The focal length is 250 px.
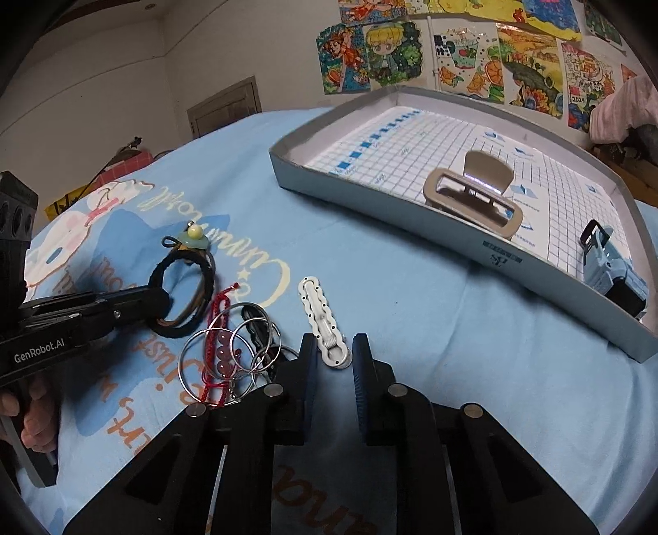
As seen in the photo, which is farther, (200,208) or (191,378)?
(200,208)

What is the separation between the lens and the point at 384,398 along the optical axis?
0.249 feet

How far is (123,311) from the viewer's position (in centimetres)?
10.8

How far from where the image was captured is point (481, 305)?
0.392ft

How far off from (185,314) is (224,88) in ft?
6.035

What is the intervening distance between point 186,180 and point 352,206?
175mm

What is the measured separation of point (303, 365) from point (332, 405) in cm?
2.4

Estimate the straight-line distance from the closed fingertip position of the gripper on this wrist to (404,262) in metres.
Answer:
0.064

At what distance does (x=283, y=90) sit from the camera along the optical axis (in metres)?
1.090

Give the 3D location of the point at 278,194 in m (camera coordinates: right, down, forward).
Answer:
(-0.045, -0.072, 0.207)

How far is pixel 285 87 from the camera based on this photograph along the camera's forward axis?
1.070m

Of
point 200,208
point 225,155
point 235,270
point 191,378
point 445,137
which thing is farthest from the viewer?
point 225,155

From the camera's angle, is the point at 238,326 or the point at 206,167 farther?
the point at 206,167

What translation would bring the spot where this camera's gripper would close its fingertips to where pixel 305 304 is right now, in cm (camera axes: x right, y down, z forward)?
(-1.5, -2.3, 0.4)

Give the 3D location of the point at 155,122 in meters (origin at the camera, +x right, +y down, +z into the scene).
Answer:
(-1.548, -1.377, 1.510)

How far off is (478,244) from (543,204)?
0.118 meters

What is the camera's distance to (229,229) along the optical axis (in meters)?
0.185

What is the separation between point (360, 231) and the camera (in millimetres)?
167

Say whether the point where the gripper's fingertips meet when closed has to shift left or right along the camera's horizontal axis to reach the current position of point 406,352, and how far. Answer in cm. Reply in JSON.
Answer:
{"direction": "right", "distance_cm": 3.3}

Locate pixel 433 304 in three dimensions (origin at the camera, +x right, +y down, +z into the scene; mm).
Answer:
(53, 14, 124)

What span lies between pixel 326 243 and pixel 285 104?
1.380 metres

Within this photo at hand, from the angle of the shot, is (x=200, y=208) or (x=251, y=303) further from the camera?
(x=200, y=208)

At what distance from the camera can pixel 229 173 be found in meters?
0.218

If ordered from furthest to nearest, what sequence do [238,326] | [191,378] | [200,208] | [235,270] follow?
[200,208]
[235,270]
[238,326]
[191,378]

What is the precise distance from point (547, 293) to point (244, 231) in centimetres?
20.8

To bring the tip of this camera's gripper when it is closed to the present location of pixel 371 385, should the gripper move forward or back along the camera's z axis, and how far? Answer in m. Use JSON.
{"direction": "back", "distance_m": 0.048}

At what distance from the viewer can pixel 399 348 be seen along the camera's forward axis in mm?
110
